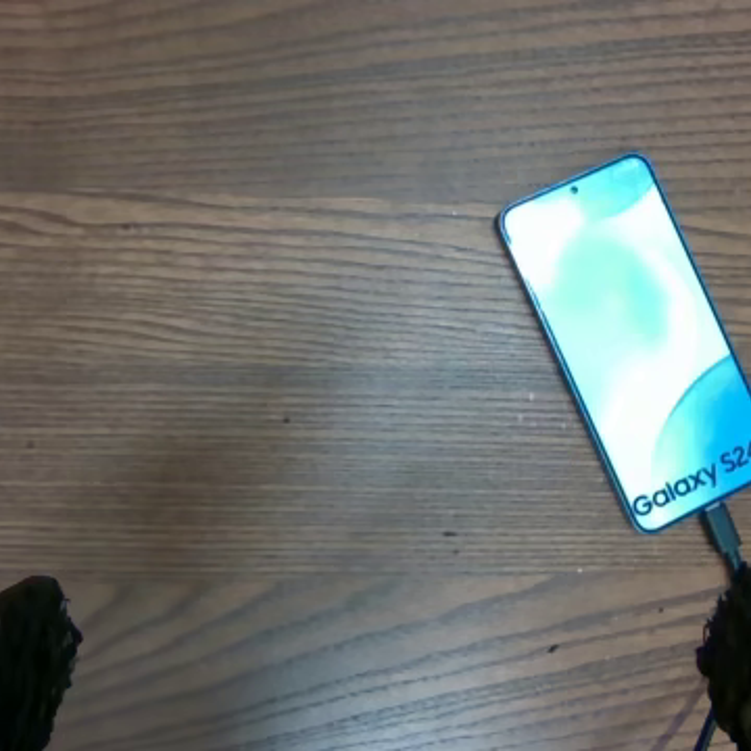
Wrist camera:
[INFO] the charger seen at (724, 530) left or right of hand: right
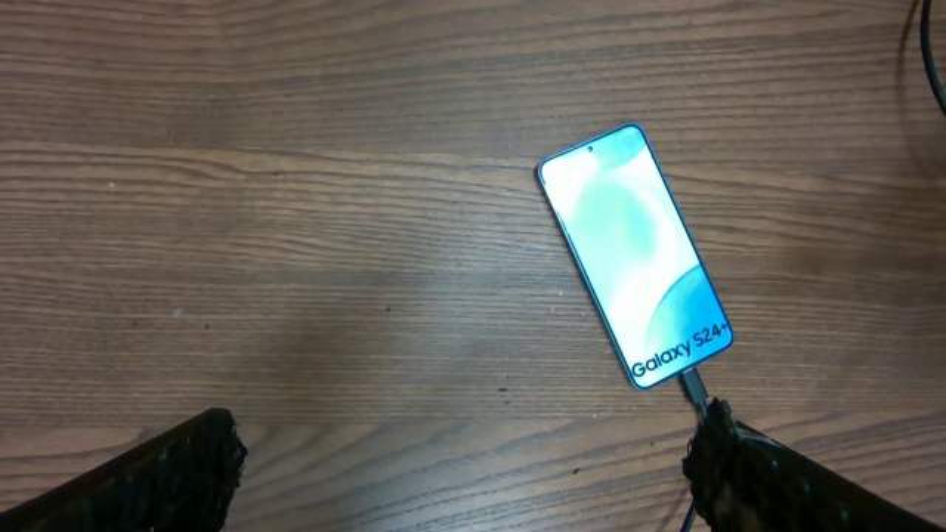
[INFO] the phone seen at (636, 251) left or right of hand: right
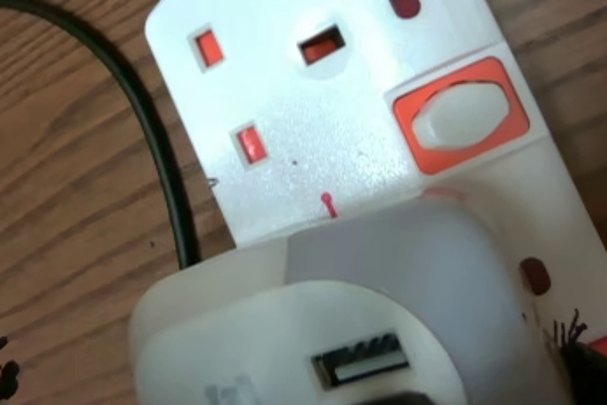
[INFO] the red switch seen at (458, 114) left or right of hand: right
